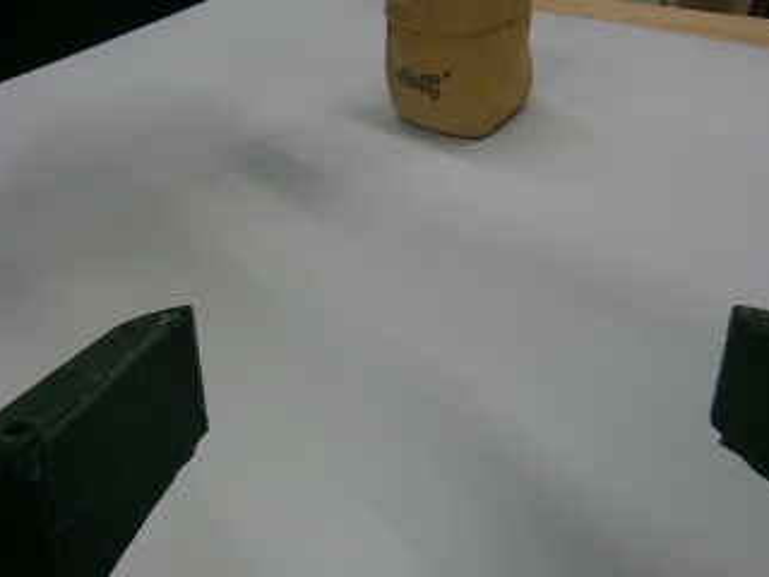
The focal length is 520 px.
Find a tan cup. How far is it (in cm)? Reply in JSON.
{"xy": [457, 54], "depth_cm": 26.0}
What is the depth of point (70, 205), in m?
0.31
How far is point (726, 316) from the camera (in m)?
0.18
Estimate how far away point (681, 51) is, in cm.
33.2
